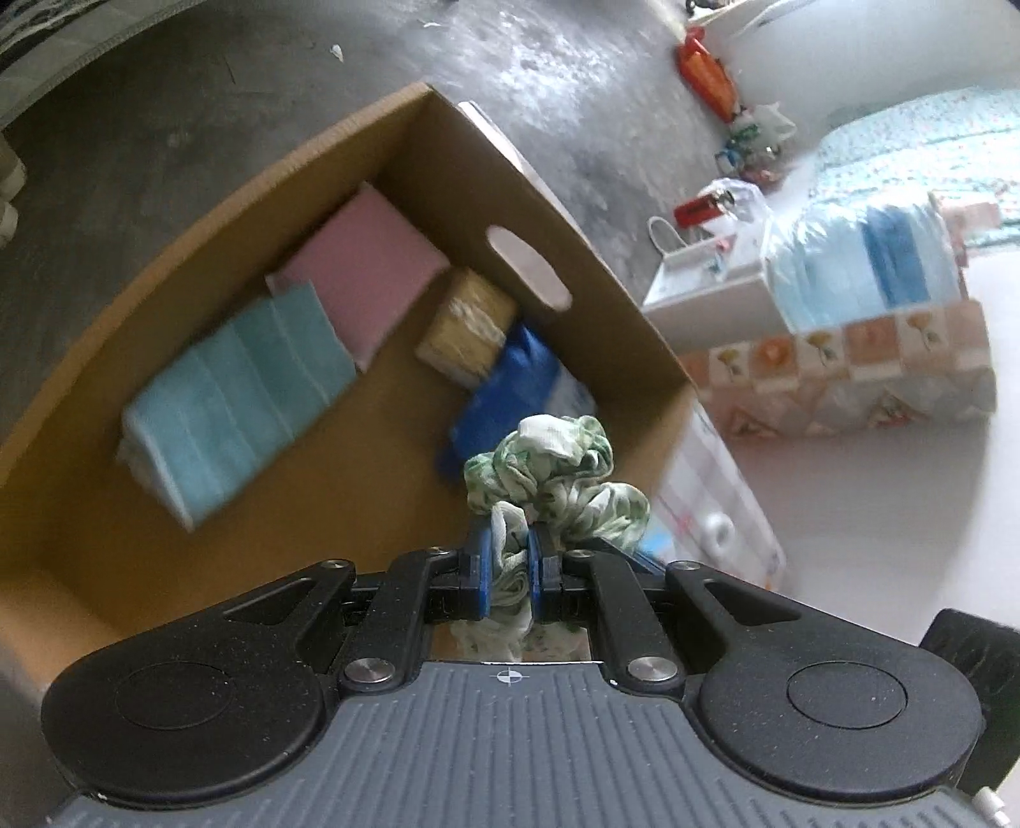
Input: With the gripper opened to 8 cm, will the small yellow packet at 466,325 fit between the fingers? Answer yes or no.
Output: yes
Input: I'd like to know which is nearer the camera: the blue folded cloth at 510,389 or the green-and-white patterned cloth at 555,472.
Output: the green-and-white patterned cloth
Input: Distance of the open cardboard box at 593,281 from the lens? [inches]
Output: 11.9 in
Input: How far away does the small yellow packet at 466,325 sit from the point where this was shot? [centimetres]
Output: 31.9 cm
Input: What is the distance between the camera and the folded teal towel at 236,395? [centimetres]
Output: 23.6 cm
